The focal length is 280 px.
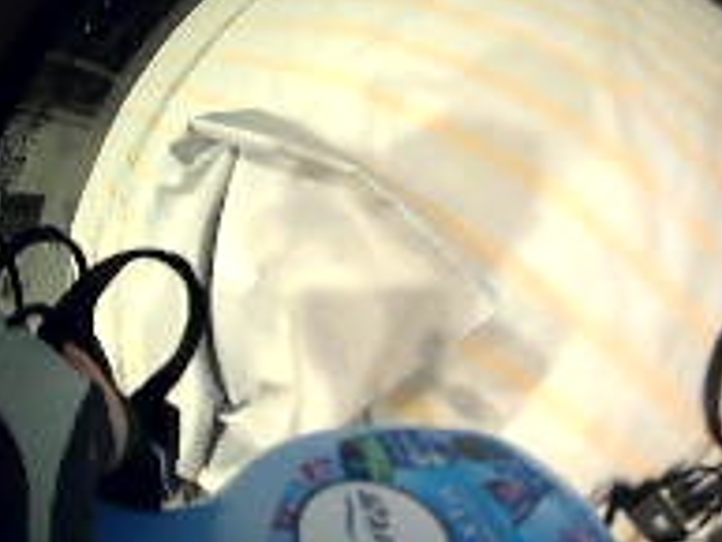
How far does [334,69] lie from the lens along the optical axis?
246 mm

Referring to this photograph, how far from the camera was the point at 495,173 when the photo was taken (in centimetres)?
18.4

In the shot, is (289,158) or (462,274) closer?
(462,274)

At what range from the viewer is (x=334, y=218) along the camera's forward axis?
20.9cm

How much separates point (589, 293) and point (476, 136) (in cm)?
14.0

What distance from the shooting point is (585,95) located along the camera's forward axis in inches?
6.50

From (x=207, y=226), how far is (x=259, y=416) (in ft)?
0.55

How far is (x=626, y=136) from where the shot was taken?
15.0 cm

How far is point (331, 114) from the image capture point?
0.23 meters

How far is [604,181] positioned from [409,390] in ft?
0.70

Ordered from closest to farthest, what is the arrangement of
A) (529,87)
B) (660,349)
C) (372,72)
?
1. (660,349)
2. (529,87)
3. (372,72)

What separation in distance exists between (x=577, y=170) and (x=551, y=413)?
0.18 metres

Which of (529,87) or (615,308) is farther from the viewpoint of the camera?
(529,87)

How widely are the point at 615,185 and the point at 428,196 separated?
0.466 ft

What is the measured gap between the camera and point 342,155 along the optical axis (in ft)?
0.73

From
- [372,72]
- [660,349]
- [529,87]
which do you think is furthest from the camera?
[372,72]

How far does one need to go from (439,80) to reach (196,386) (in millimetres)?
326

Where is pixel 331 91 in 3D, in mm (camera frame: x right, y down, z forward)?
(-33, -165, 241)

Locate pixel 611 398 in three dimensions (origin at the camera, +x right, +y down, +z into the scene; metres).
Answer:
(0.177, 0.086, 0.137)

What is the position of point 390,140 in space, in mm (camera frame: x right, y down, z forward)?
(20, -103, 213)

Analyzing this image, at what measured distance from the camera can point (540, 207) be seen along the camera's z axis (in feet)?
0.56

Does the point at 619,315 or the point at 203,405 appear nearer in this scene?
the point at 619,315

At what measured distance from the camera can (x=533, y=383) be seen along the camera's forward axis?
160 mm
